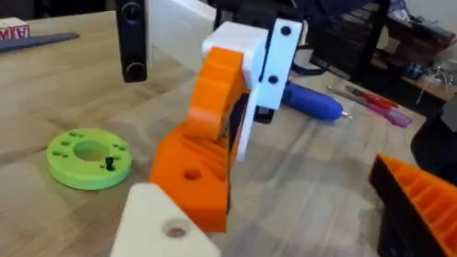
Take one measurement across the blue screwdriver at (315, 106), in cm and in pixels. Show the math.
True size ≈ 4.5 cm
Edge pixels: (312, 116), (321, 93)
Apparent size = √((321 - 312)² + (116 - 93)²) = 25 px
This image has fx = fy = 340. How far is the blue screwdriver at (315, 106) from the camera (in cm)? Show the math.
Distance from the camera = focal length · true size / apparent size = 340 · 4.5 / 25 = 61.2 cm
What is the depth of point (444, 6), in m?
1.982
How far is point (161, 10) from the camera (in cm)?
30.8
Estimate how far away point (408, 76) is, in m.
1.802
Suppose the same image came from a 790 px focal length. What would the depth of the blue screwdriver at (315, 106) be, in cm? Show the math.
Distance from the camera = focal length · true size / apparent size = 790 · 4.5 / 25 = 142.2 cm
